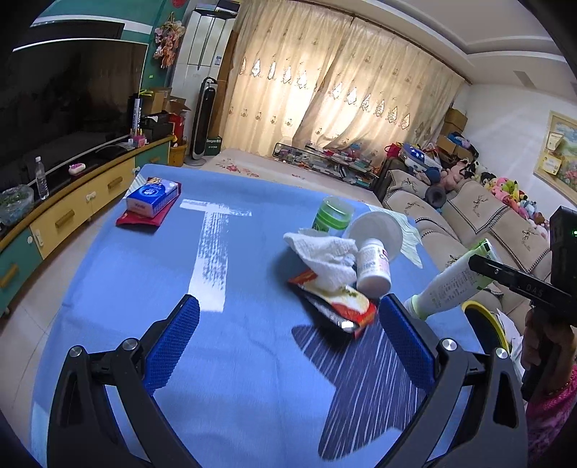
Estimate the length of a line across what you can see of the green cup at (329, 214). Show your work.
Real size: about 5.1 cm
Edge pixels: (318, 209), (349, 224)
Apparent size = sqrt((349 - 318)^2 + (224 - 209)^2) = 34 px
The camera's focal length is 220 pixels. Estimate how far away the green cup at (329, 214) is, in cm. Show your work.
Distance = focal length * real size / apparent size = 220 * 5.1 / 34 = 33.0 cm
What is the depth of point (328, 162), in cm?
249.5
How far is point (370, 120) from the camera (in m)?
2.391
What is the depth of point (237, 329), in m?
0.198
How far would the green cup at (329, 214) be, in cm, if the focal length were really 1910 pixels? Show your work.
Distance = focal length * real size / apparent size = 1910 * 5.1 / 34 = 286.5 cm
